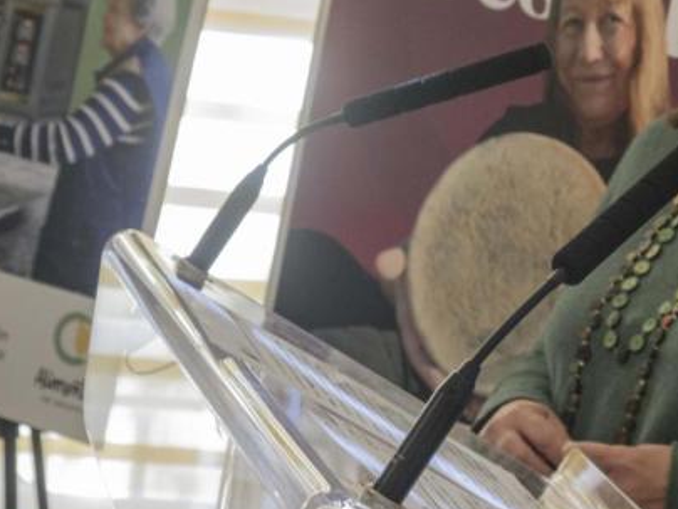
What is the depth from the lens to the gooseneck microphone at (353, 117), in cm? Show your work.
Edge pixels: (180, 271), (546, 44)
Physical span across the view: about 37.0 cm
Apparent span = sqrt((546 - 180)^2 + (271 - 44)^2) = 431 px
Focal length: about 1950 px
Depth = focal length * physical span / apparent span = 1950 * 37.0 / 431 = 167.4 cm
